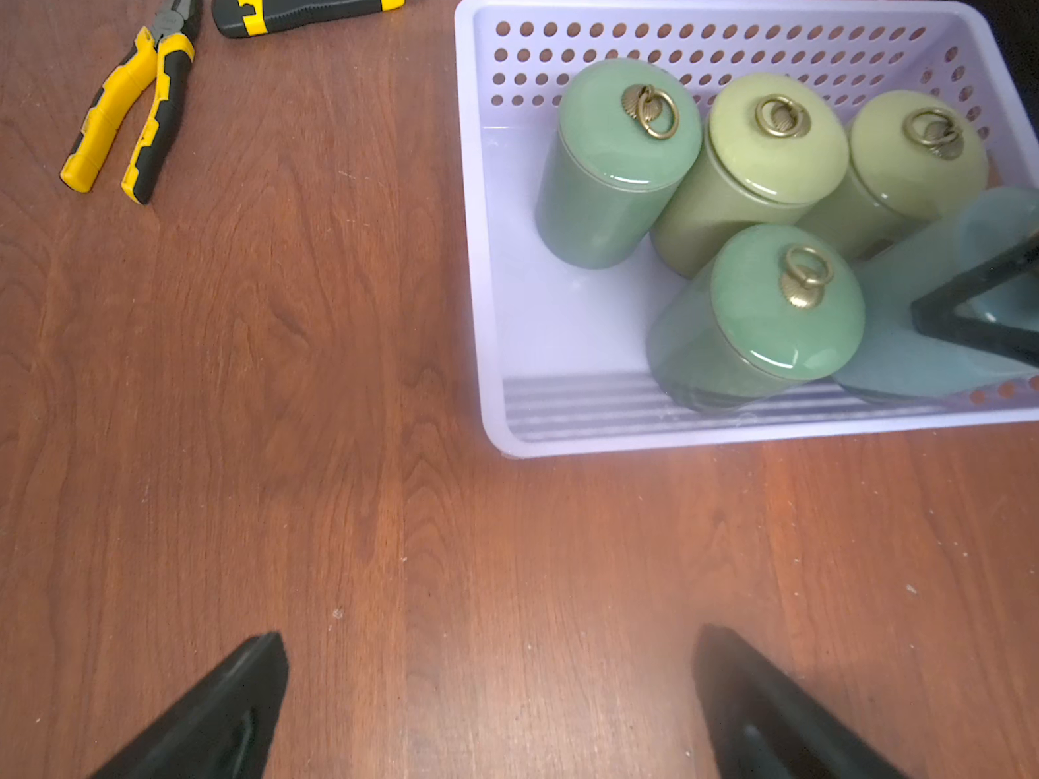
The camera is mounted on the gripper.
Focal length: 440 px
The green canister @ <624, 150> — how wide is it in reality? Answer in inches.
My estimate is 2.8 in.
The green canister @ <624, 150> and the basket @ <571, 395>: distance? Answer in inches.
About 5.3 in, straight-line.
